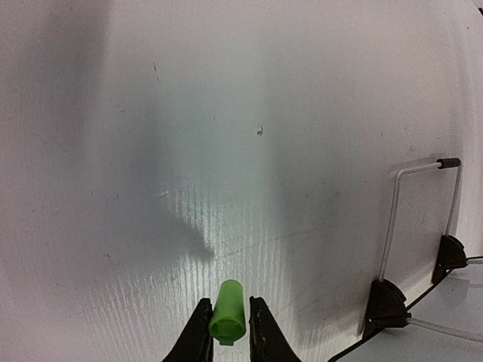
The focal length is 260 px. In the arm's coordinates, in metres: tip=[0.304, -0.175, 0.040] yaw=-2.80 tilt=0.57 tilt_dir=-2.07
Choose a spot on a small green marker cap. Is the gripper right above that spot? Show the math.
Small green marker cap: at (227, 328)
Where the gripper would land: (232, 302)
Gap right in the image ≈ -0.011 m
Gap up in the image ≈ 0.005 m (measured in the arm's xy plane; from this camera angle, the point appears below the landing spot)
Image right, in the arm's axes = (cos(yaw), sin(yaw)) = (cos(-2.80), sin(-2.80)) = (-0.942, -0.335)
Image up, in the arm's axes = (-sin(yaw), cos(yaw)) = (0.335, -0.942)
Move = gap right * image right + gap up * image up = -0.011 * (-0.942, -0.335) + 0.005 * (0.335, -0.942) = (0.012, -0.001) m
Target = tip + move = (0.304, -0.175) + (0.012, -0.001) = (0.316, -0.176) m
Length of the move = sqrt(0.012^2 + (-0.001)^2) = 0.012 m
Lined up (within 0.02 m)? 0.012 < 0.02, so yes
